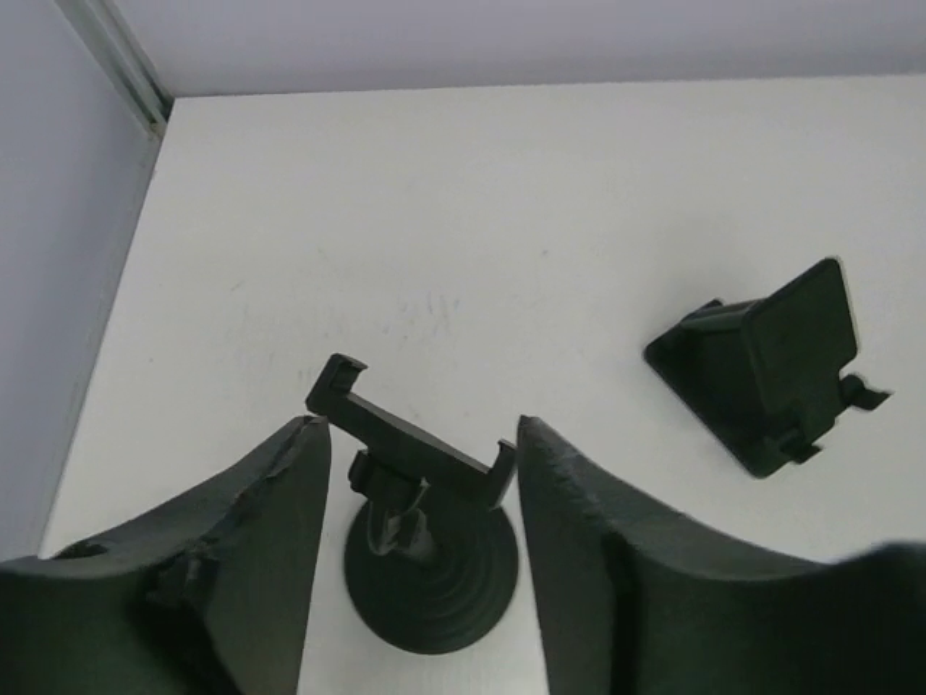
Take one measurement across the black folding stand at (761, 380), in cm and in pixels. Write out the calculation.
Physical size ≈ 11.0 cm
Edges: (690, 408), (856, 344)
Apparent size = √((856 − 690)² + (408 − 344)²) = 178 px
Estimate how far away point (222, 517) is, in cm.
8.5
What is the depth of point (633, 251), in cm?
49.8
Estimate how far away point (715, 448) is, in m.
0.423
